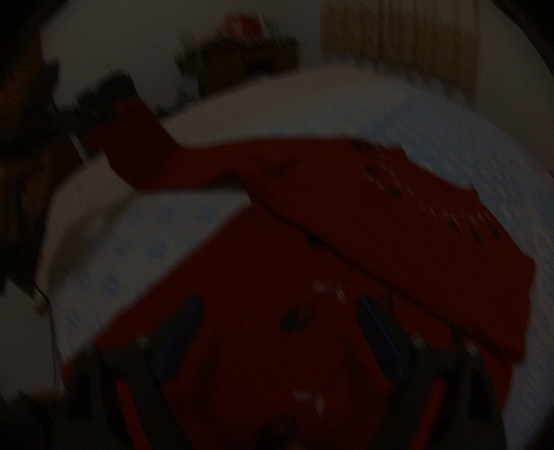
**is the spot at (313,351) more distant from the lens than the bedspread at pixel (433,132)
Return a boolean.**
False

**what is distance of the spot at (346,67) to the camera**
89.0 cm, roughly.

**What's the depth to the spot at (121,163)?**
About 22.6 cm.

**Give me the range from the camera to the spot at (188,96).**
156.9 cm from the camera.

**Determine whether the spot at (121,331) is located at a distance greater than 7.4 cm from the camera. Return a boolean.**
True

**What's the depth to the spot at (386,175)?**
The spot at (386,175) sits about 24.8 cm away.

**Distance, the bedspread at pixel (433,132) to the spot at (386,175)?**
Around 28.3 cm, point to point.

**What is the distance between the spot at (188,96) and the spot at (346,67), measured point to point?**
Around 145.5 cm.

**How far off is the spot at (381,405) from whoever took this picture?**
It's 9.8 cm away.

